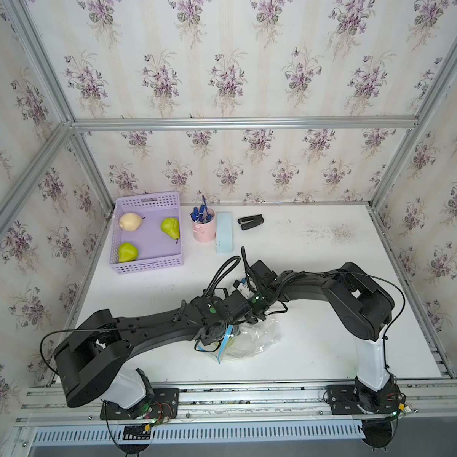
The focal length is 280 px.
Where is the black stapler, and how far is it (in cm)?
(251, 221), 113.4 cm
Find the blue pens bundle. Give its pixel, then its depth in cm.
(202, 214), 107.4 cm
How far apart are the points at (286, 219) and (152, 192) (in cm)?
59.4
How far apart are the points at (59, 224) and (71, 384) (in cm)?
66.4
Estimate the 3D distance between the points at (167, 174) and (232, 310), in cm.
70.9
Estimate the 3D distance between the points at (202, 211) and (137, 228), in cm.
27.7
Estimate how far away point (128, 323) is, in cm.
47.0
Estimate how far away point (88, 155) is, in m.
1.033
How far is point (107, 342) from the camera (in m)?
0.476
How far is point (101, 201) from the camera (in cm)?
120.5
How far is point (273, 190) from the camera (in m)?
1.227
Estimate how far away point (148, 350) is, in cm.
50.8
